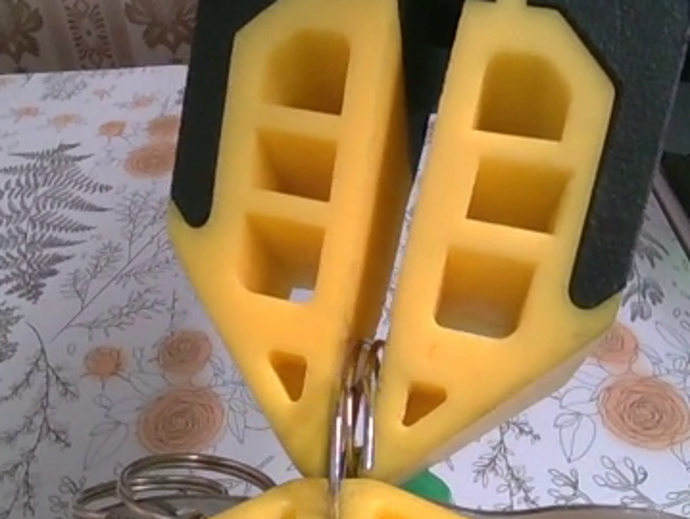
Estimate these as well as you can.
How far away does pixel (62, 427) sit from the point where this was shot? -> 33.3 centimeters
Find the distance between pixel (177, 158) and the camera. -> 9.9 centimeters
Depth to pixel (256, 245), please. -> 10.0 centimeters
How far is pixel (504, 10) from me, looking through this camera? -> 9.0 centimeters
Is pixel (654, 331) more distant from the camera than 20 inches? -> no
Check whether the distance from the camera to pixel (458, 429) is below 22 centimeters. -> yes
